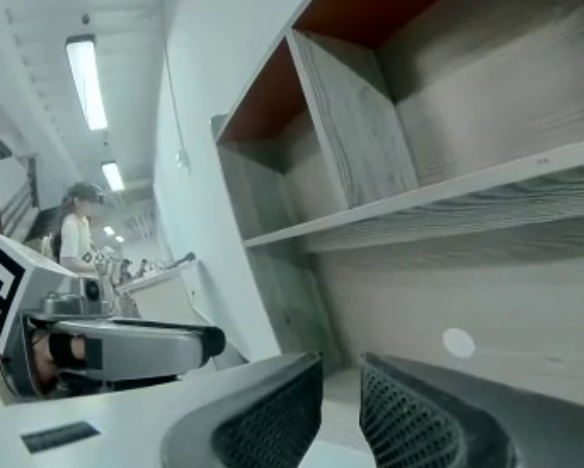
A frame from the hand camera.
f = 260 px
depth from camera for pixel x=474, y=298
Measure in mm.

271mm

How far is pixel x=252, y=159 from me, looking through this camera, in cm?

53.2cm

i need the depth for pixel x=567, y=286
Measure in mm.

172mm

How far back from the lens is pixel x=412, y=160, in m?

0.298m

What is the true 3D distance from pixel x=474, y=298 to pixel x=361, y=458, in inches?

9.6in

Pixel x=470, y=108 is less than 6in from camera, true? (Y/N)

N

